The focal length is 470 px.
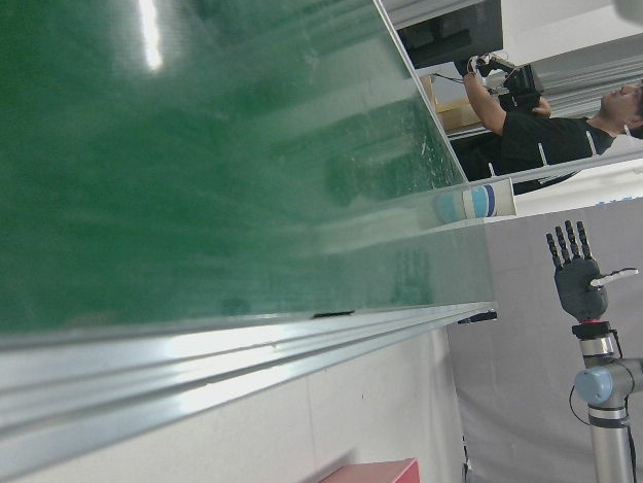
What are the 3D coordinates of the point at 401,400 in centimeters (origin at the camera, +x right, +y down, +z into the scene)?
(17.0, 33.6, 100.5)

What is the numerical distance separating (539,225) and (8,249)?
1.695 meters

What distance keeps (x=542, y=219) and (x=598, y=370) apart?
24.90 inches

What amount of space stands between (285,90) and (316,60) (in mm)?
52

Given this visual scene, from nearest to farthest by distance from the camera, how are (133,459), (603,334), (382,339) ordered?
(382,339) < (133,459) < (603,334)

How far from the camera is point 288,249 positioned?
0.522 ft

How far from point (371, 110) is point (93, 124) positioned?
0.771ft

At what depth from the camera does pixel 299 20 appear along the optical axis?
21.1cm

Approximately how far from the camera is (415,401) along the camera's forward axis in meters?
1.105

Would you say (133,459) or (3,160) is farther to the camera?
(133,459)

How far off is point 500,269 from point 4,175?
66.29 inches

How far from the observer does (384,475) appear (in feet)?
1.913

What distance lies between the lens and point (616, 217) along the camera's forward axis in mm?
1490

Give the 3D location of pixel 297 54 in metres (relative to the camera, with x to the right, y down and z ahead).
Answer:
(-0.010, -0.079, 0.200)

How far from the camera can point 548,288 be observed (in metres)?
1.553

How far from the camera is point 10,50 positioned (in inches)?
3.20

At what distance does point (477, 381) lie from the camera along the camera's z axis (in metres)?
1.627

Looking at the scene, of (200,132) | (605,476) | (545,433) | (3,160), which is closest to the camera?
(3,160)

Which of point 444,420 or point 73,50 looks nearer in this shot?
point 73,50

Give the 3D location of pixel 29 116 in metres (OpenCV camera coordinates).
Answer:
(-0.051, -0.022, 0.083)

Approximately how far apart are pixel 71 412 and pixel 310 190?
0.122 m

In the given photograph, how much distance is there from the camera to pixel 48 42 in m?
0.088

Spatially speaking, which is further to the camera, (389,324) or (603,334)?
(603,334)
